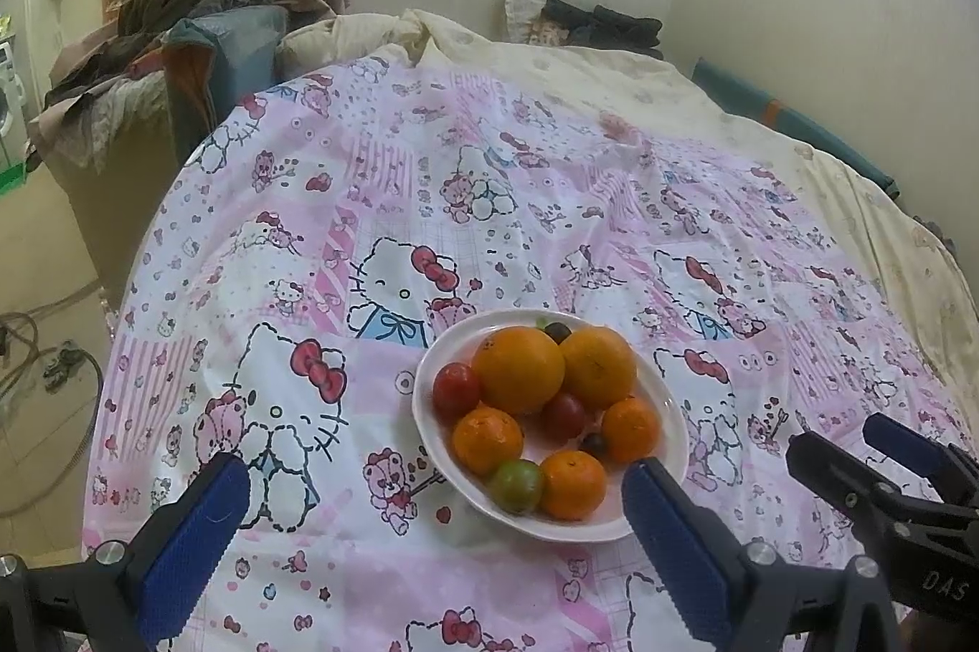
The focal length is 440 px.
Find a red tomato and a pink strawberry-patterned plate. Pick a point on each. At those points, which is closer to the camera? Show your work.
Red tomato: pixel (457, 385), depth ≈ 27.0 cm
Pink strawberry-patterned plate: pixel (461, 339), depth ≈ 32.8 cm
Comparison: 27.0 < 32.8
Closer to the camera: red tomato
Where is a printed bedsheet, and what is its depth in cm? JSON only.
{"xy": [369, 627], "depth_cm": 18.4}
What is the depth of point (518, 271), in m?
0.397
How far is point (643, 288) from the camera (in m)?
0.413
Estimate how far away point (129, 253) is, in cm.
73.0
